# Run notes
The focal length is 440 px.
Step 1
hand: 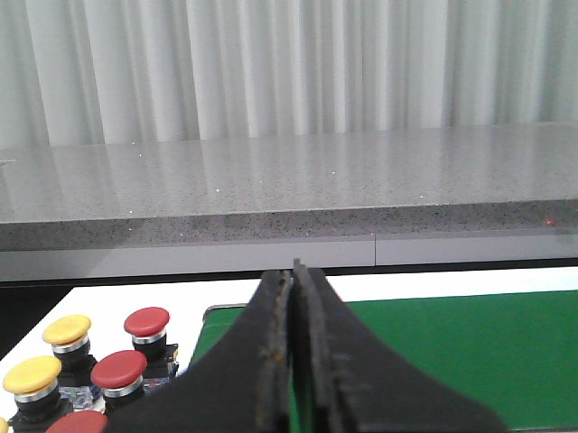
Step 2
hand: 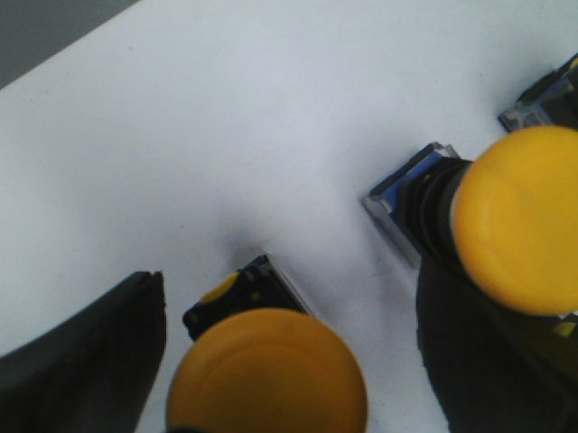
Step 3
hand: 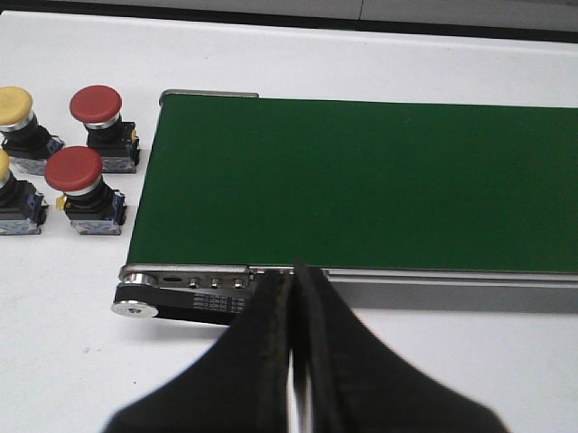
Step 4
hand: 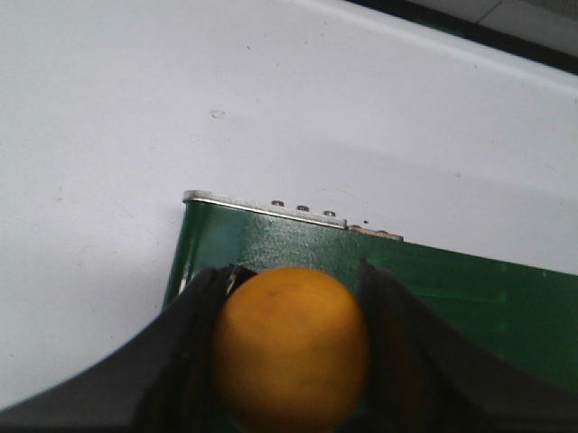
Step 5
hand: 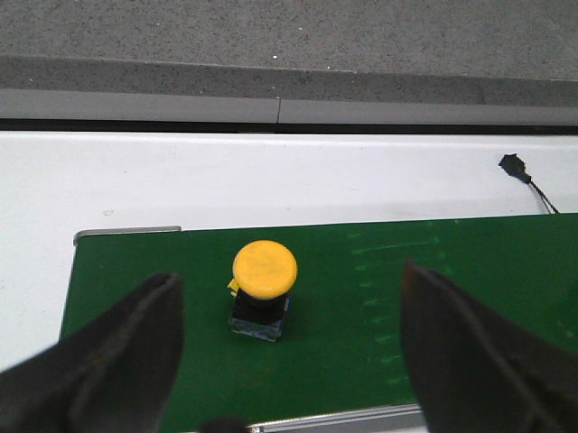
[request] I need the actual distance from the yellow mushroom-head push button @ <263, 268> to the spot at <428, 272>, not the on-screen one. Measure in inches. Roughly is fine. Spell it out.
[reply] six inches
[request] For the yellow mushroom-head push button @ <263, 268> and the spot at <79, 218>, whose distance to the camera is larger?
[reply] the spot at <79, 218>
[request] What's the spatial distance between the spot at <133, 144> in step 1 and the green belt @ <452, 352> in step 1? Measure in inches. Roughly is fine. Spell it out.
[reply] thirty-seven inches
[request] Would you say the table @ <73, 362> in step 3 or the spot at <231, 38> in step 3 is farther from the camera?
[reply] the spot at <231, 38> in step 3
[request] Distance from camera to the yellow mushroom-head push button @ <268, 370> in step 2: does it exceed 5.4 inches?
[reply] no
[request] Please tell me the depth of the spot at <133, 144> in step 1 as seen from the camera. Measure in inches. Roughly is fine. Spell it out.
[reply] forty-two inches
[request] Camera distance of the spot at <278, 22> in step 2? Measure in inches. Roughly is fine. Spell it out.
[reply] six inches
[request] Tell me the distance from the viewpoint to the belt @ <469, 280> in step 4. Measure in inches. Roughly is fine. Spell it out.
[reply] nine inches
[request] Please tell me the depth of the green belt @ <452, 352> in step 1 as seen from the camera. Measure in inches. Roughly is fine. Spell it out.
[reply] thirteen inches
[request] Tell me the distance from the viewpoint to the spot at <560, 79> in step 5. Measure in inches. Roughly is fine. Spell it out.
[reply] twenty-one inches
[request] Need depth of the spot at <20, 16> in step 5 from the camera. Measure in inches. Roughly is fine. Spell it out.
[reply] eighteen inches
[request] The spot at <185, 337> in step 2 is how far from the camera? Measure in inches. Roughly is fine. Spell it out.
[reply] six inches
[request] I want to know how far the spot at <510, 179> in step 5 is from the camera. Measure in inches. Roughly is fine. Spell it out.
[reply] twenty-one inches
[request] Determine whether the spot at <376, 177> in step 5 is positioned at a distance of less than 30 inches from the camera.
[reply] yes
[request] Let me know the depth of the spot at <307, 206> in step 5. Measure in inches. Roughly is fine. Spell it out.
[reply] nineteen inches
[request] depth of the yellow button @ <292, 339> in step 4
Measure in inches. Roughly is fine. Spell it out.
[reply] four inches
